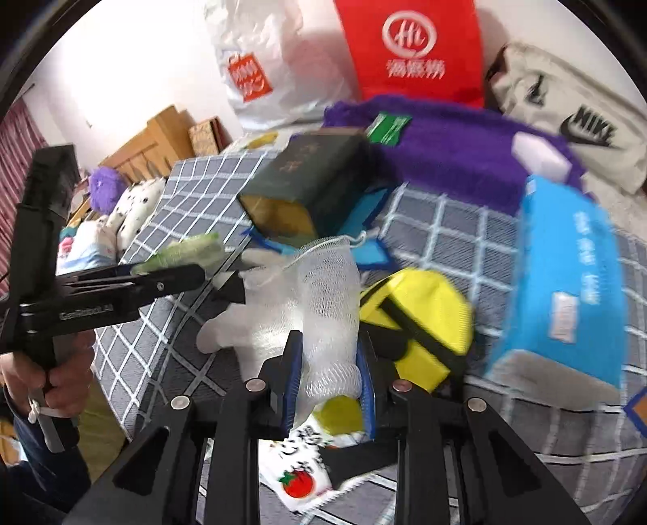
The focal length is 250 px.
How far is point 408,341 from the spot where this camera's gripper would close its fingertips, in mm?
44

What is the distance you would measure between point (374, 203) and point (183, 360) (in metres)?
0.226

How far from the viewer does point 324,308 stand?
0.126 metres

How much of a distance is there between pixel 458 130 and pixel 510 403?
35.6cm

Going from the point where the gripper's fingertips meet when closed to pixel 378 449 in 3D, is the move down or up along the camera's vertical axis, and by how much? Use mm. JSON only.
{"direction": "down", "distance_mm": 62}

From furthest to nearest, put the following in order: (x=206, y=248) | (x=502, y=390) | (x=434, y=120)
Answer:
(x=434, y=120) > (x=206, y=248) > (x=502, y=390)

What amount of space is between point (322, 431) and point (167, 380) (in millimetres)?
140

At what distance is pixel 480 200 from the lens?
7.79 inches

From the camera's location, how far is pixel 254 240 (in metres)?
0.243

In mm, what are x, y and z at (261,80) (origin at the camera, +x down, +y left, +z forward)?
(-337, 116, 321)

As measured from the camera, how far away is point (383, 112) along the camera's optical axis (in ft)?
1.148

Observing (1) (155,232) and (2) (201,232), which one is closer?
(2) (201,232)

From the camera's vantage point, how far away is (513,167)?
21.9 cm

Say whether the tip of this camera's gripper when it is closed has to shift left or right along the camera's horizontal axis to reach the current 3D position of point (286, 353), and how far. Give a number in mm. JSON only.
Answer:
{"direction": "left", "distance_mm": 18}

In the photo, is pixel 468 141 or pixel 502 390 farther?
pixel 468 141

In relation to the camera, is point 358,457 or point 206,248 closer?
point 358,457

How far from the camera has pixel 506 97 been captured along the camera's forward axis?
0.250 m

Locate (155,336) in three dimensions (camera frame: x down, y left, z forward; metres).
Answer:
(0.064, 0.179, 0.207)

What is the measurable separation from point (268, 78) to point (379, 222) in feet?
1.111

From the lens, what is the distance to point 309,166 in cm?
19.0

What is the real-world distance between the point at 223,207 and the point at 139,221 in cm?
96.0

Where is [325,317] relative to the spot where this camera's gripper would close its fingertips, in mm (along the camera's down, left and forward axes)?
(-15, 3, -7)

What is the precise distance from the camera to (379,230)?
0.695 ft

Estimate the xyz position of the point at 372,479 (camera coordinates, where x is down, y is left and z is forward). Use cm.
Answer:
(12.1, -2.6, 10.8)

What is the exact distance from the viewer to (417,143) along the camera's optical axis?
28.0 cm

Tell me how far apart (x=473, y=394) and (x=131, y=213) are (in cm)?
135.7

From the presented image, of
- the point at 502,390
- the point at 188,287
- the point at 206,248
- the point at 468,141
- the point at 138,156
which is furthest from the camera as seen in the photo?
the point at 138,156
